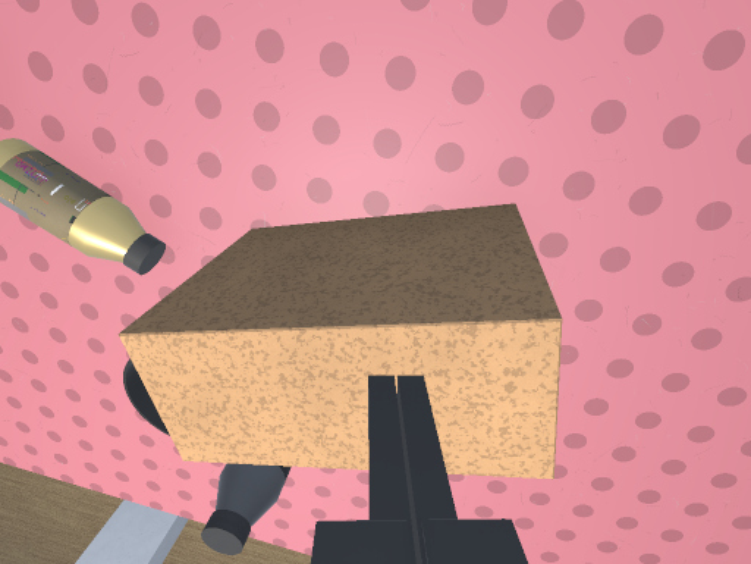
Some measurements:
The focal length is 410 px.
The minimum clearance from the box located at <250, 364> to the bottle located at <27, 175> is 0.067 m.
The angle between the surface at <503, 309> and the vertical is 0°.
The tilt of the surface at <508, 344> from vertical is 90°.
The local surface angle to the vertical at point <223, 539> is 89°.
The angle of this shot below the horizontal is 61°.
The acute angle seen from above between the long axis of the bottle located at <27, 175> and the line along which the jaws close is 32°.
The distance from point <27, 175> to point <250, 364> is 0.237 m.
